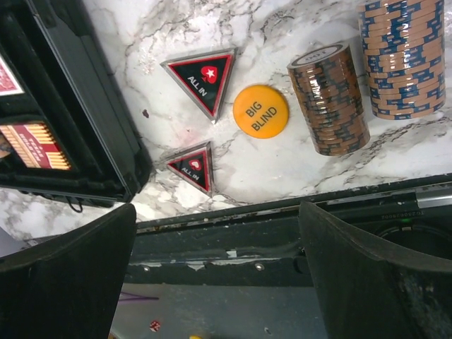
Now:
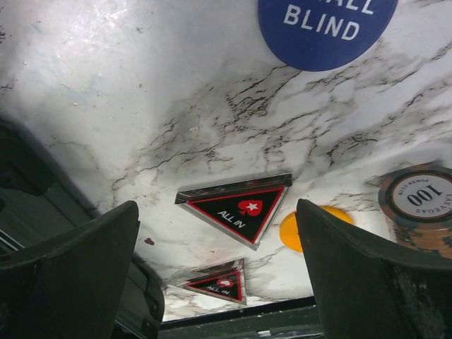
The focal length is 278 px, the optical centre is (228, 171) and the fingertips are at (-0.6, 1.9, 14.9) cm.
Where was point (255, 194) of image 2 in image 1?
[211, 60]
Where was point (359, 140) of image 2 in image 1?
[281, 17]
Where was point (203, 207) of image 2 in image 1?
[179, 72]
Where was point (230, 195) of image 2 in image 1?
[195, 60]
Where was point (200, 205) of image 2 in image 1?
[177, 69]
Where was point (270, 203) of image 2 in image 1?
[222, 70]
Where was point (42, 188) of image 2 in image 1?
[79, 32]
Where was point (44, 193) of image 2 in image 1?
[81, 37]
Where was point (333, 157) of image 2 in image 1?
[265, 33]
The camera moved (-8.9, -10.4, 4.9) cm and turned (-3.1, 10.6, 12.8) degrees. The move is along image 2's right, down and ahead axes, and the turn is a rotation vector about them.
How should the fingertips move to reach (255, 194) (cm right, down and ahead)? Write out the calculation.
Match in image 1: (211, 60)
Lens distortion: small
Without the rotation = (211, 60) rotated by (3.1, -10.6, -12.8) degrees = (130, 51)
Shift in y = 51 - 194 = -143 px
Pixels from centre = 51 - 171 = -120 px
Depth = (focal length × move down - pixels from centre × move ahead) / shift = (278 × (-10.4) - (-120) × 4.9) / (-143) = (-2891.2 - (-588)) / (-143) = -2303.2 / (-143) = 16.1 cm
Right of the camera = (x - centre x) × depth / focal length = (255 - 228) × 16.1 / 278 = 1.6 cm
Down from the camera = (y - centre y) × depth / focal length = (194 - 171) × 16.1 / 278 = 1.3 cm
From the fingertips = (right, down, depth) - fingertips = (1.6, 1.3, 16.1) - (-0.6, 1.9, 14.9) = (2.2, -0.6, 1.2) cm
Between the fingers? maybe
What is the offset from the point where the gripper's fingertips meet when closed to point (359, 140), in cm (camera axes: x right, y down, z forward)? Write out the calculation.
Match in image 1: (281, 17)
Lens distortion: small
Without the rotation = (281, 17) rotated by (3.1, -10.6, -12.8) degrees = (192, -5)
Shift in x = 192 - 359 = -167 px
Pixels from centre = 192 - 228 = -36 px
Depth = (focal length × move right - pixels from centre × move ahead) / shift = (278 × (-8.9) - (-36) × 4.9) / (-167) = (-2474.2 - (-176.4)) / (-167) = -2297.8 / (-167) = 13.8 cm
Right of the camera = (x - centre x) × depth / focal length = (359 - 228) × 13.8 / 278 = 6.5 cm
Down from the camera = (y - centre y) × depth / focal length = (140 - 171) × 13.8 / 278 = -1.5 cm
From the fingertips = (right, down, depth) - fingertips = (6.5, -1.5, 13.8) - (-0.6, 1.9, 14.9) = (7.1, -3.4, -1.1) cm
Between the fingers? no
